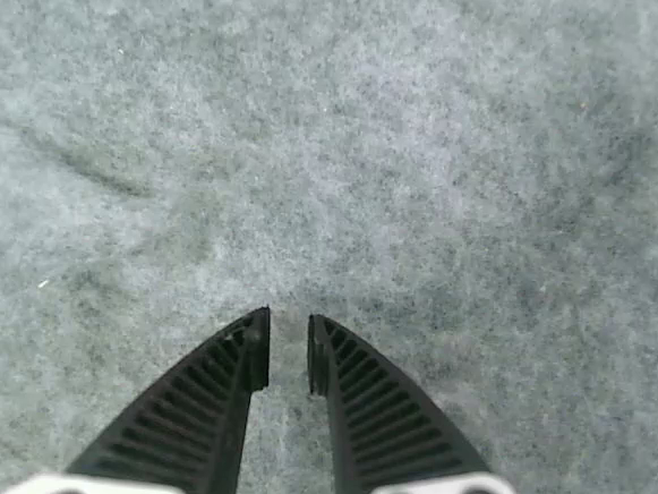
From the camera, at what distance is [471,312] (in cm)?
14.2

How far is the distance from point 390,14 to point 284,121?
0.045m

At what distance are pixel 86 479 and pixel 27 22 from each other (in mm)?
134

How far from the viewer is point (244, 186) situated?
143 millimetres

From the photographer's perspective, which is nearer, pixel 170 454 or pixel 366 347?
pixel 170 454

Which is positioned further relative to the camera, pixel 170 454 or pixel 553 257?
pixel 553 257

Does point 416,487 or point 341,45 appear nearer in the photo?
point 416,487

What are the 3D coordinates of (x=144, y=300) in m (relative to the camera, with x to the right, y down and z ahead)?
(-0.050, 0.015, 0.139)

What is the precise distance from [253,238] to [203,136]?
32mm

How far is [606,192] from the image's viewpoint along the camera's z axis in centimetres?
14.6

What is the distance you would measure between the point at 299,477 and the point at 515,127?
0.114 m

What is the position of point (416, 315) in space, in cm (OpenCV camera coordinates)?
(2.4, 1.9, 14.1)

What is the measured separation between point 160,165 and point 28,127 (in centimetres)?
3.8

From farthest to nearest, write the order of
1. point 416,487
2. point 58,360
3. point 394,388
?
1. point 58,360
2. point 394,388
3. point 416,487

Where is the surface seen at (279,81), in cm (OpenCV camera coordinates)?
(-1.4, -4.8, 14.7)

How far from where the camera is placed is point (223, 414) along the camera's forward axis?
0.091 m

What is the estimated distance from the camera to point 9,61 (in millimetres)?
145

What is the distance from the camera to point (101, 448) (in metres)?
0.081

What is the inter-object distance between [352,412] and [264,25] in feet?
0.364

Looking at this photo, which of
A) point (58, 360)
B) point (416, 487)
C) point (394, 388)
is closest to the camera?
point (416, 487)

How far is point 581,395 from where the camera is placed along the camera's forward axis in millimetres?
140

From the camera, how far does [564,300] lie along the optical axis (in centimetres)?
14.2

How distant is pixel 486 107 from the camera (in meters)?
0.148
